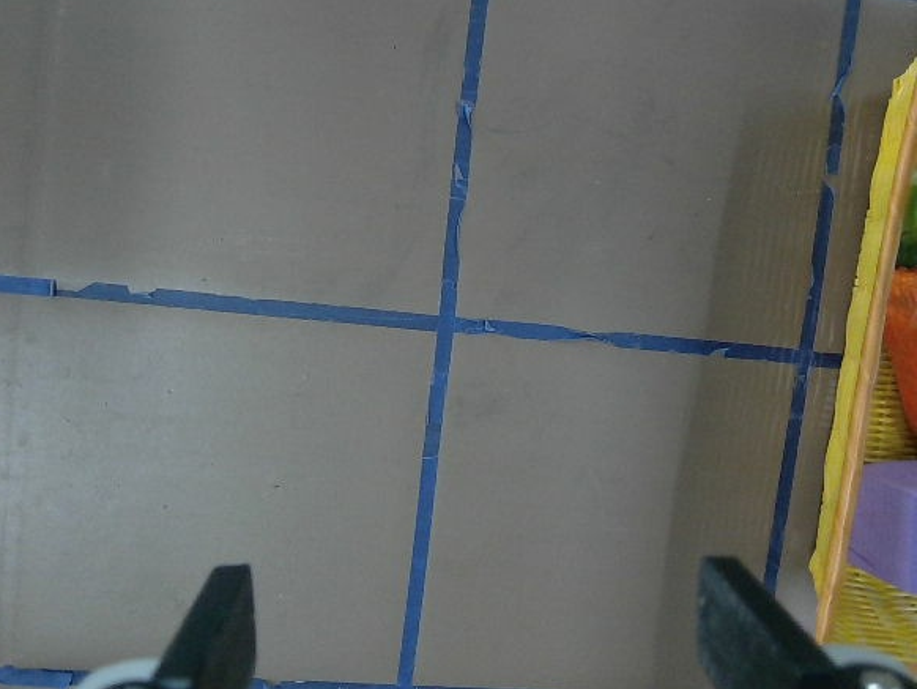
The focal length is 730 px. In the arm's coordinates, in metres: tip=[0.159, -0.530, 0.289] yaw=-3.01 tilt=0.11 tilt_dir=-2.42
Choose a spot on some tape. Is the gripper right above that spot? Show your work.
Tape: at (410, 629)
Going straight down, the gripper lands at: (394, 395)
Error right in the image ≈ 0.008 m
Error up in the image ≈ -0.151 m
Image right, in the arm's axes = (cos(yaw), sin(yaw)) = (cos(-3.01), sin(-3.01)) = (-0.991, -0.131)
Image up, in the arm's axes = (-sin(yaw), cos(yaw)) = (0.131, -0.991)
Move = error right * image right + error up * image up = 0.008 * (-0.991, -0.131) + (-0.151) * (0.131, -0.991) = (-0.028, 0.149) m
New position = tip + move = (0.159, -0.530) + (-0.028, 0.149) = (0.131, -0.381) m
Distance to move = sqrt((-0.028)^2 + 0.149^2) = 0.152 m
Lined up (within 0.02 m)? 0.152 >= 0.02, so no
